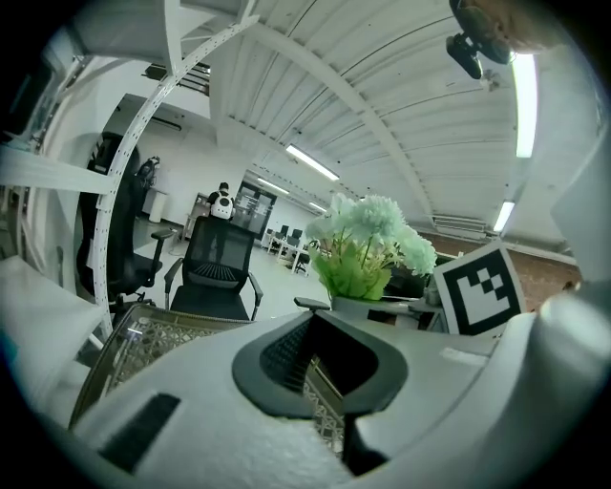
Operator: Is it more than 0.7 ft from the camera to the flowers at (367, 235)?
Robot: No.
Operator: Is it more than 8 ft from the camera to the spot at (364, 116)?
Robot: No.
Operator: Is it more than 30 ft from the camera to the spot at (283, 208)?
Robot: No.
